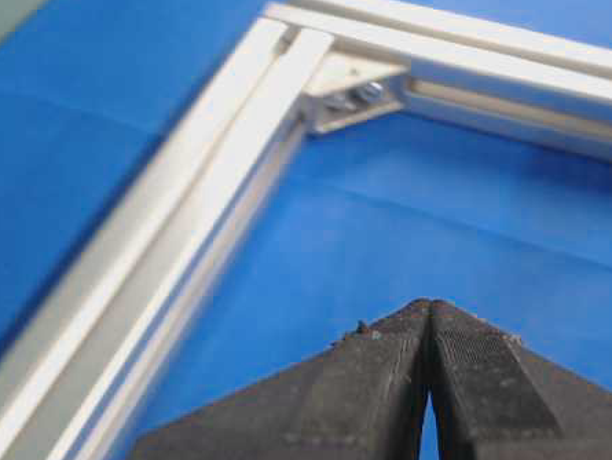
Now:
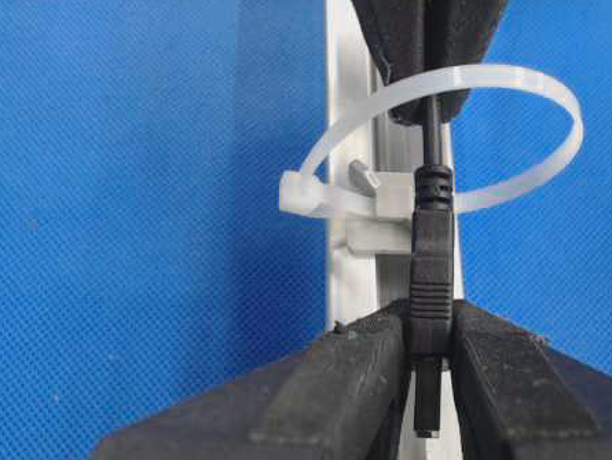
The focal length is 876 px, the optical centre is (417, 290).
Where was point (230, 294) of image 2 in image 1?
out of view
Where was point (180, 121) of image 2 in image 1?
out of view
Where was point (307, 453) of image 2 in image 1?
on the gripper
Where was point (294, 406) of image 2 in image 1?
on the gripper
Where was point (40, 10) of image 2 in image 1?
out of view
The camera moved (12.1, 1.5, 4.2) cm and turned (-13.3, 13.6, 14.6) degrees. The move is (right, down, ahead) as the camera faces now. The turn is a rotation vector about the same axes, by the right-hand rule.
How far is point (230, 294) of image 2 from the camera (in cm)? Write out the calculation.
Match in image 1: out of view, so can't triangulate
Depth by eye: about 20.6 cm
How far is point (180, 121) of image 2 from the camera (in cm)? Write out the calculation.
Match in image 1: out of view, so can't triangulate
Depth by eye: about 22.8 cm
